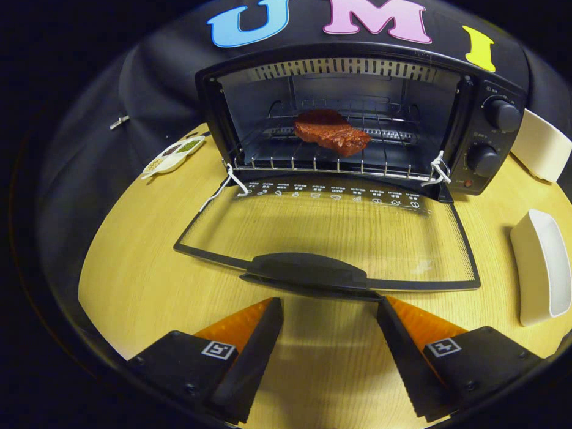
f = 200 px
I'm trying to figure out if point x=375, y=308 or point x=185, y=189 is closer to the camera. Which?
Answer:
Point x=375, y=308.
Is the camera more than 50 mm away from point x=453, y=263?
Answer:
Yes.
What's the camera depth reading for point x=402, y=320?
Answer:
~88 mm.
